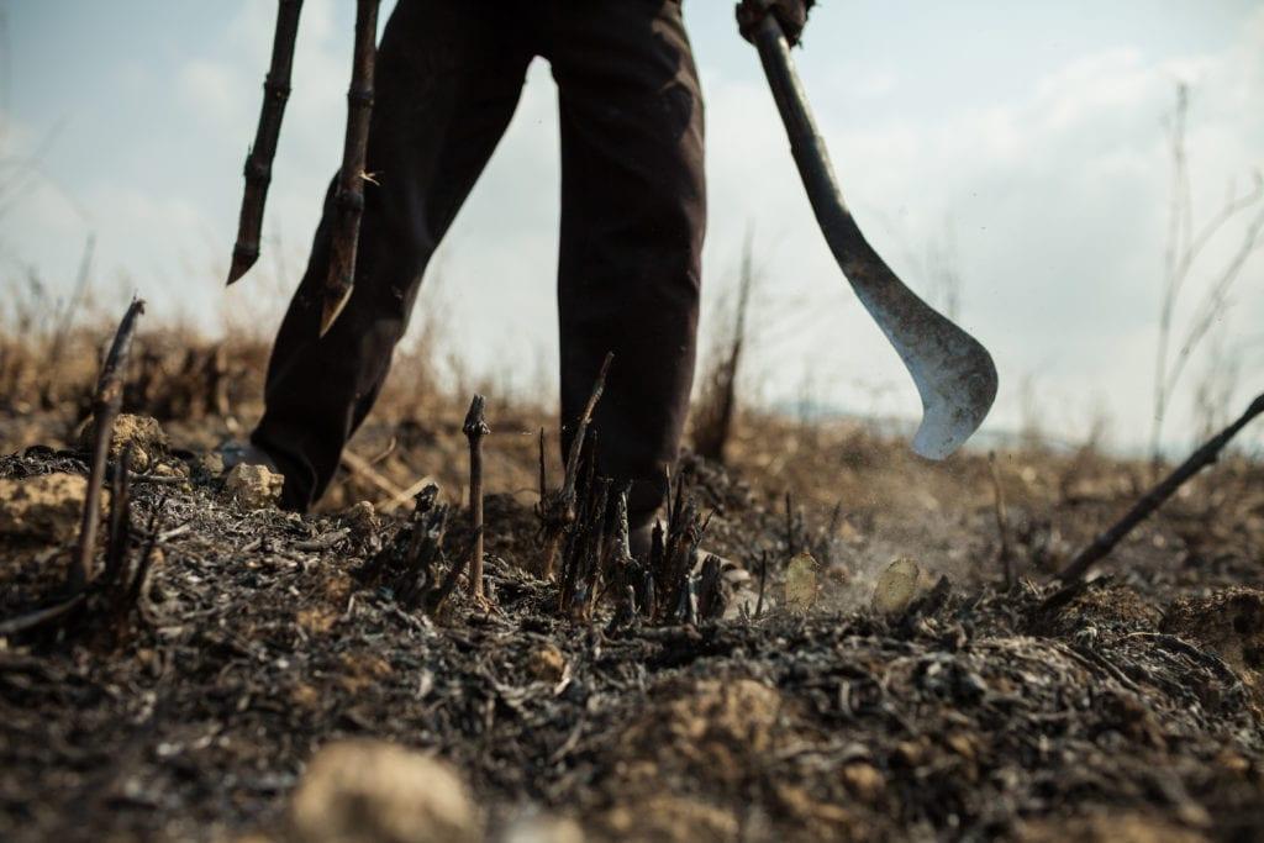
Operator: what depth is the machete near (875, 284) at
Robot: 200.9cm
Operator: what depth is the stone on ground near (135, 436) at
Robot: 191.4cm
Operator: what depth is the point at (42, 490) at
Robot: 147.4cm
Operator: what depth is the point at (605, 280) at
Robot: 211.4cm
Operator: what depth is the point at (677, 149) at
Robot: 206.9cm
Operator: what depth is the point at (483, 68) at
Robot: 226.2cm
